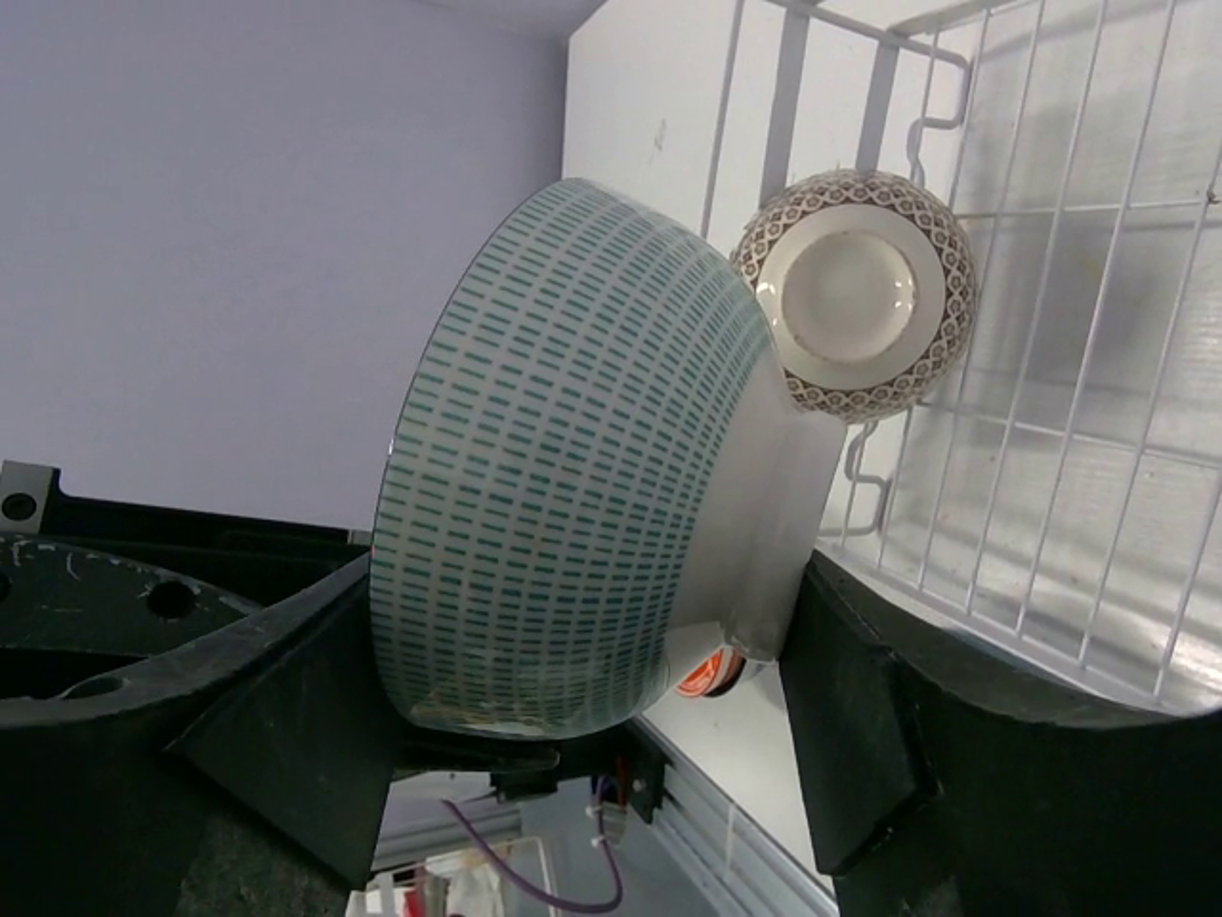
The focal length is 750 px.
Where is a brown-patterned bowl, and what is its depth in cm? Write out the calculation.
Position in the image: (854, 258)
Endpoints: (816, 176), (915, 398)
Span in pixels = sqrt((915 - 816)^2 + (398 - 176)^2) = 243 px
Physical span: about 10.4 cm
Depth = focal length * physical span / span in pixels = 750 * 10.4 / 243 = 32.1 cm
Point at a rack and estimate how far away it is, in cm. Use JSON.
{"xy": [1033, 511], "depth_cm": 34.5}
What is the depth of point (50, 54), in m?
0.718
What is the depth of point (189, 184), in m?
0.780
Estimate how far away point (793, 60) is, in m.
0.343
